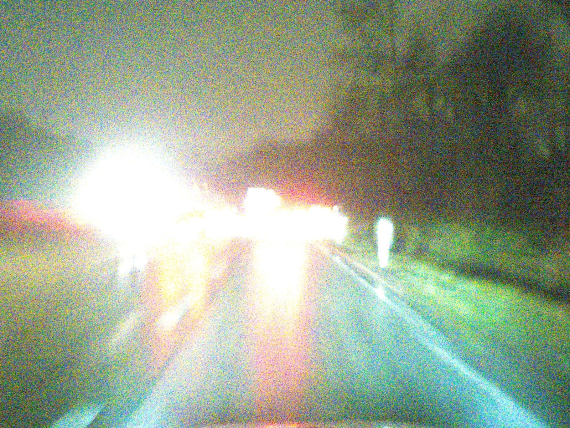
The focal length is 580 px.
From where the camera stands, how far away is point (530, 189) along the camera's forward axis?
878 inches

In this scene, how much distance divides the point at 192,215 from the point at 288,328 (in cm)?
1596

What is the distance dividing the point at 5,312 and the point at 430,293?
7.04m

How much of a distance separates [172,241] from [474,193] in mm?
11784

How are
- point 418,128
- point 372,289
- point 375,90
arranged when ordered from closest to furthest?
point 372,289, point 375,90, point 418,128

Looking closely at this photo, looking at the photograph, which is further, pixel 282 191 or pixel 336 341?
pixel 282 191

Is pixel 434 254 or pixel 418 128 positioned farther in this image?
pixel 418 128

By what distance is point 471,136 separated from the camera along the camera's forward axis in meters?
34.8

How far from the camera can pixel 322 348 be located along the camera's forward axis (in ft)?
21.6

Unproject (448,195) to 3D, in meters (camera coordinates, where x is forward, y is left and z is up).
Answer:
(22.69, -6.52, 0.70)

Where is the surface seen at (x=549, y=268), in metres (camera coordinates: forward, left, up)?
(12.89, -6.02, -1.17)

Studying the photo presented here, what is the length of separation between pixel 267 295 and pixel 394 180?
2504 cm

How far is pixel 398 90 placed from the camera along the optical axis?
34264 mm

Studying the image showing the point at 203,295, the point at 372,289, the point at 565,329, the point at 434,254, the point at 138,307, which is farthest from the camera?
the point at 434,254

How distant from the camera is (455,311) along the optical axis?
868cm

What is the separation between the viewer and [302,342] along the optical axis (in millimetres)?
6680

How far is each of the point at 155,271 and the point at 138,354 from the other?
7982 mm

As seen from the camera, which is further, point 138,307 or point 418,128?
point 418,128

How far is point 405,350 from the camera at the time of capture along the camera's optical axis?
21.0 ft

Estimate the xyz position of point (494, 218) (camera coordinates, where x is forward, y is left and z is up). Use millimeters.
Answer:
(21168, -7817, -148)

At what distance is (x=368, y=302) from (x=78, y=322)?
4.63 metres

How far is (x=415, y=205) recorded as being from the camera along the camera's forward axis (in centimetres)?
3195

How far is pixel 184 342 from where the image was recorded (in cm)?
654
